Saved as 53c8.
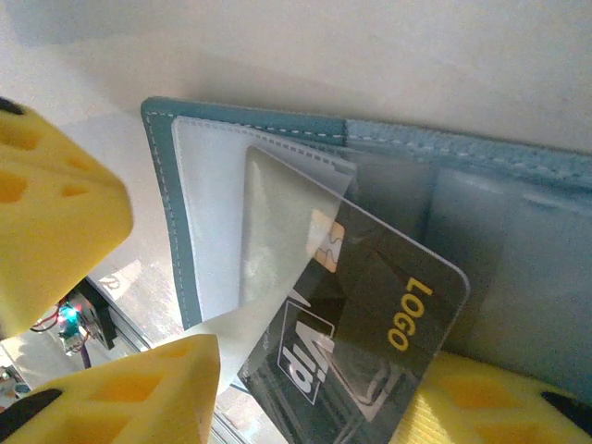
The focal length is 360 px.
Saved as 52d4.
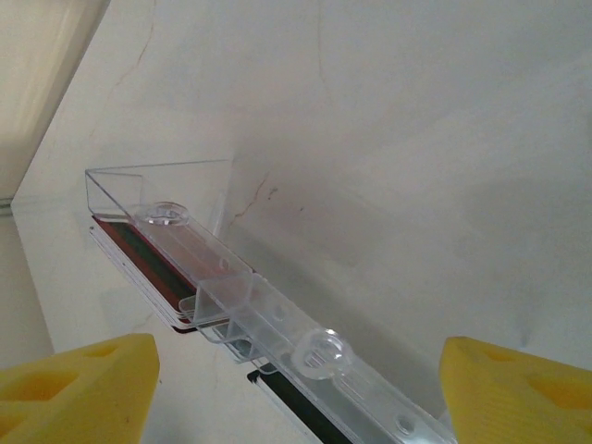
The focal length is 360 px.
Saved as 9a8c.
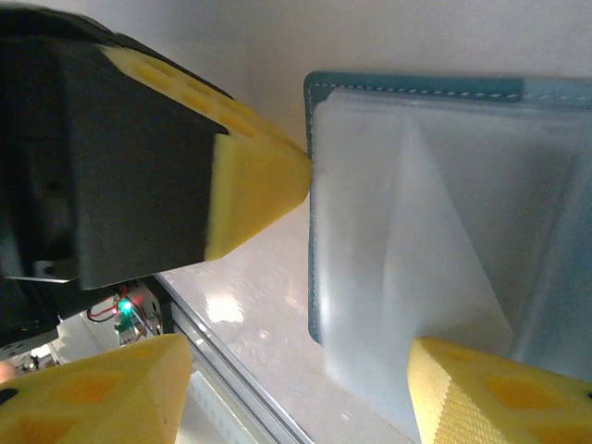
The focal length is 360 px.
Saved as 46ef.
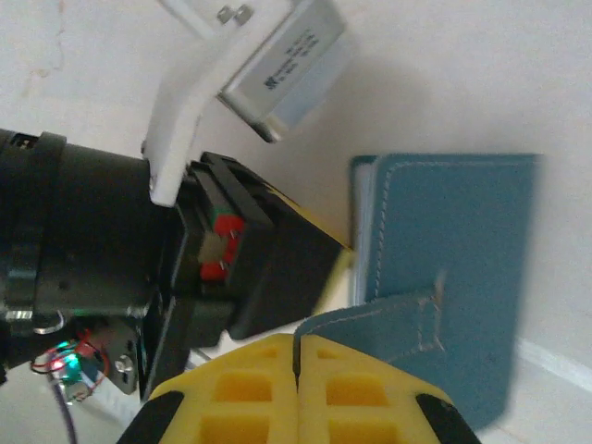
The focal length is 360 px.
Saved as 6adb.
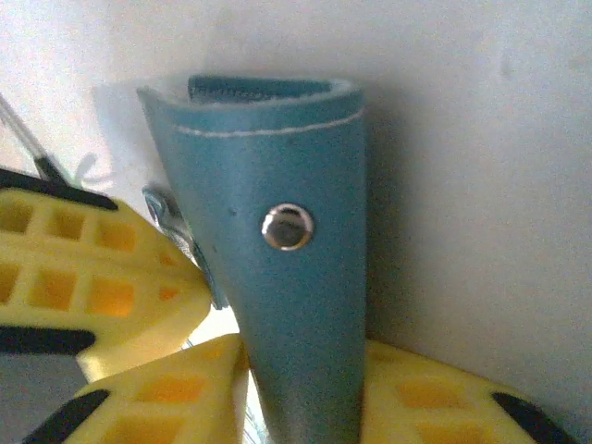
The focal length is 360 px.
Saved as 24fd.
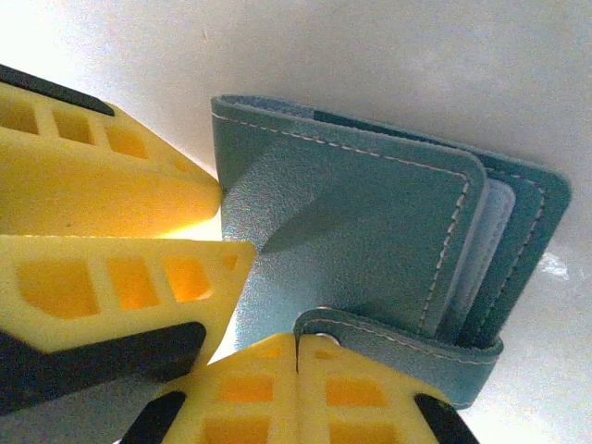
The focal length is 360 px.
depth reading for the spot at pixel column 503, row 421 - 106 mm
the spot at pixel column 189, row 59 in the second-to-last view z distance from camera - 95 mm
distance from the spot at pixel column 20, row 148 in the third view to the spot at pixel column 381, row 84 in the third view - 89 mm
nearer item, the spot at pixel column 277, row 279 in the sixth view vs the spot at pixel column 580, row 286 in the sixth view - the spot at pixel column 580, row 286 in the sixth view
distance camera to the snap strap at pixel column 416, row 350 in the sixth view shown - 83 mm
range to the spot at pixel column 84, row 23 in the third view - 95 mm
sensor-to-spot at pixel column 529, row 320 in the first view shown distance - 68 mm
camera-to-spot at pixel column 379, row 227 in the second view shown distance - 187 mm
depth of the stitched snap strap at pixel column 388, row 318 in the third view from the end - 110 mm
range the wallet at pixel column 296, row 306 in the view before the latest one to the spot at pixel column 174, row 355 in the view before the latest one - 36 mm
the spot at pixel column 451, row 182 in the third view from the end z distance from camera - 118 mm
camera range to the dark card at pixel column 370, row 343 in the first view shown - 73 mm
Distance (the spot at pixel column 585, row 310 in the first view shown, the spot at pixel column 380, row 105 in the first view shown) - 51 mm
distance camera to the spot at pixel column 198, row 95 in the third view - 102 mm
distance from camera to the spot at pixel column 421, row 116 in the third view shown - 90 mm
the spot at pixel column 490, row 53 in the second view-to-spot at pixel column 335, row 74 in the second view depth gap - 46 mm
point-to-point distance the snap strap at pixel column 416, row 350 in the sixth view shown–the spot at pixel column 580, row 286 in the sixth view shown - 38 mm
